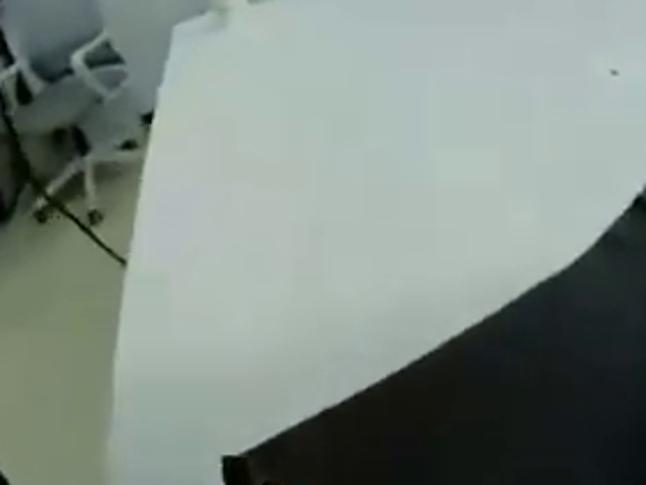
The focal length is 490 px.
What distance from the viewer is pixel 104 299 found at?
145.8 cm

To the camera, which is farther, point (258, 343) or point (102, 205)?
point (102, 205)

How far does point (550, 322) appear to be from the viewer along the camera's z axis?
9.05 inches

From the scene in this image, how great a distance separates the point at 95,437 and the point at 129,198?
107.7 centimetres

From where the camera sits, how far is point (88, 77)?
1532mm

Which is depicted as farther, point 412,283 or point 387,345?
point 412,283

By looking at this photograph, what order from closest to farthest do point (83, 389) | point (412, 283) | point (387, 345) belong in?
point (387, 345) → point (412, 283) → point (83, 389)

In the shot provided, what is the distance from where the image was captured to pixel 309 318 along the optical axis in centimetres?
26.5

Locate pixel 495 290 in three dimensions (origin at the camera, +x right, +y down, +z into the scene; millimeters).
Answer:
(96, 25, 258)

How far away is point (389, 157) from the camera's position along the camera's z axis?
370 mm

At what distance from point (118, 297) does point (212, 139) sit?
1.181 meters

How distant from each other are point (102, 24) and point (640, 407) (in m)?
2.033

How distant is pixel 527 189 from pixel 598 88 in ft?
0.663

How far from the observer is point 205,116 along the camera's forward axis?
1.604 ft

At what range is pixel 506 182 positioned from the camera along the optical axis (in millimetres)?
327

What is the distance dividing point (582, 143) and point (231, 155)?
0.974 feet

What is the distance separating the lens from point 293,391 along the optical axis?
23.1cm

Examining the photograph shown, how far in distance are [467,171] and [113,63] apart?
6.073ft

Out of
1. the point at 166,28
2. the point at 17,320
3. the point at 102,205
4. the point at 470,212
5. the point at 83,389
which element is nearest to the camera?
the point at 470,212

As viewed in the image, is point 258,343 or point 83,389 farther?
point 83,389

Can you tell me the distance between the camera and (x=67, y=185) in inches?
81.44

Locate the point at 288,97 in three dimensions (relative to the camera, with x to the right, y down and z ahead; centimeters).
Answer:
(-3.3, -14.8, 48.4)

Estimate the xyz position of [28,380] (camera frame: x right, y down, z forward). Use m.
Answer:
(-0.878, 0.413, 1.237)
